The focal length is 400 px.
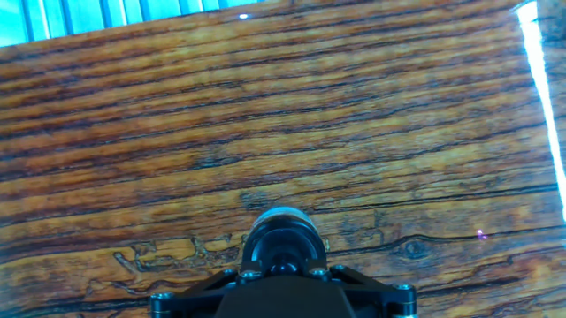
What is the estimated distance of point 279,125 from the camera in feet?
1.371

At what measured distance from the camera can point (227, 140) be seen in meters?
0.415

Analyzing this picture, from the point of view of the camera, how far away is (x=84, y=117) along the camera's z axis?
410 mm

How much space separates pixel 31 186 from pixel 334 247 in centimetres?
31.5

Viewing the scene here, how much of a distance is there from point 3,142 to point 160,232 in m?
0.183

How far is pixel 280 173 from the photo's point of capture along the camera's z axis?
1.366 feet

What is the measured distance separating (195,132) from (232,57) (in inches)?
3.45

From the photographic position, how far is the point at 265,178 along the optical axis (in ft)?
1.363

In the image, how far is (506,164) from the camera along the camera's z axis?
427 millimetres

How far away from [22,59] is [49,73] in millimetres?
32

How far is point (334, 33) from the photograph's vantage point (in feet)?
1.394

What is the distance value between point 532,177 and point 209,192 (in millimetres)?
344

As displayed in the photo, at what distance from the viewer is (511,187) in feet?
1.400

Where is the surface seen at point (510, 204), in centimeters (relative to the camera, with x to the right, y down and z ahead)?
(23.8, 4.2, 42.6)

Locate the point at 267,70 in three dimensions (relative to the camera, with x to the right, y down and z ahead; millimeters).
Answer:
(-20, -99, 420)

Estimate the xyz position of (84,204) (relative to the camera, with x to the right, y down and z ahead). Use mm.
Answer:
(-205, 40, 407)

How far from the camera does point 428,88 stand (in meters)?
0.427

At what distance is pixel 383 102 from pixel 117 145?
0.919 feet
